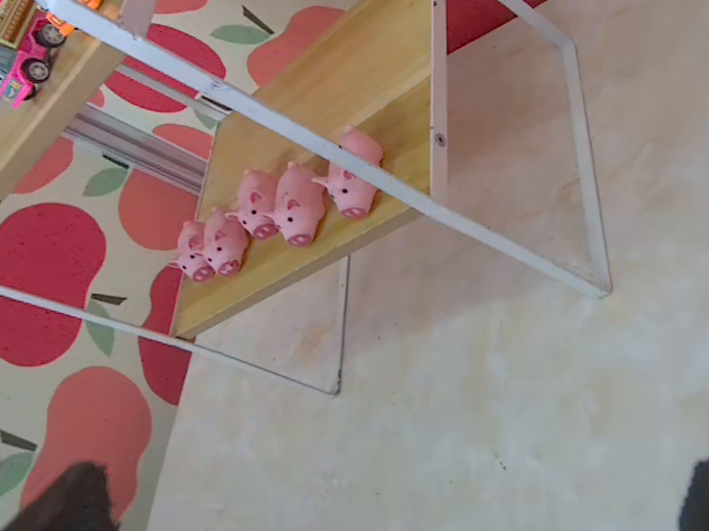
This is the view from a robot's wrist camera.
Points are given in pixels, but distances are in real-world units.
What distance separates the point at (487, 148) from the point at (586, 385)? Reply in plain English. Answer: It comes to 21.3 cm.
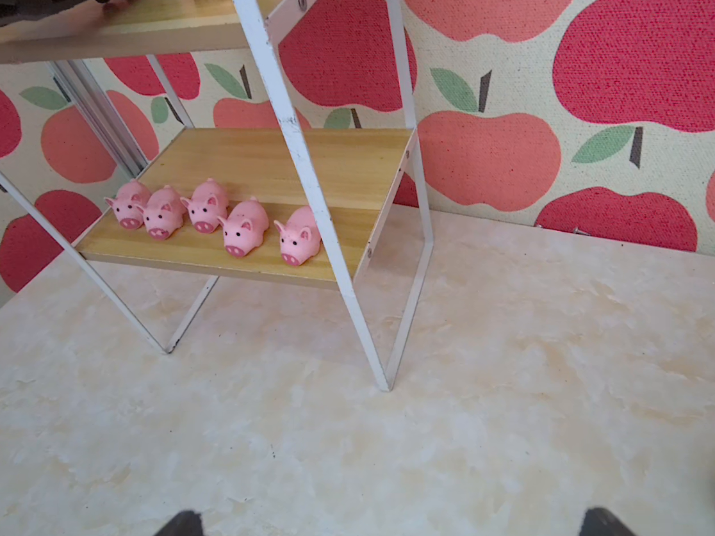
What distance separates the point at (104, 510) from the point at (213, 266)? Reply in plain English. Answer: It comes to 26.2 cm.
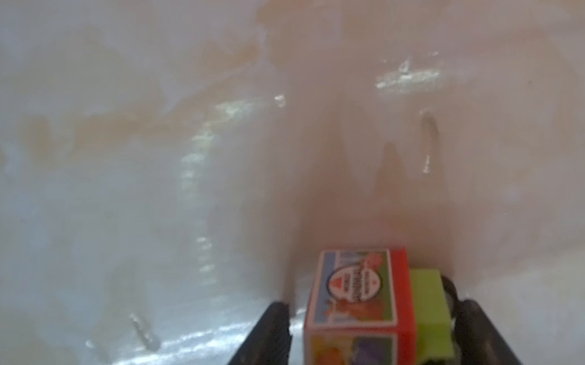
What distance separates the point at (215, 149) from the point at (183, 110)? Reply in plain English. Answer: It comes to 1.2 cm.
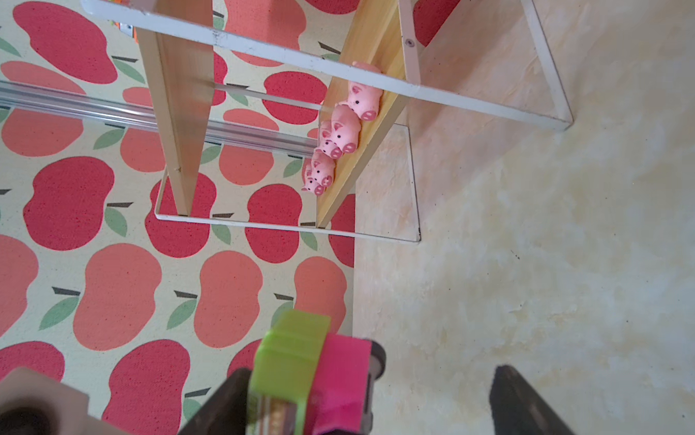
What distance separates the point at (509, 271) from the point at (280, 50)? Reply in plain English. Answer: It comes to 28.9 cm.
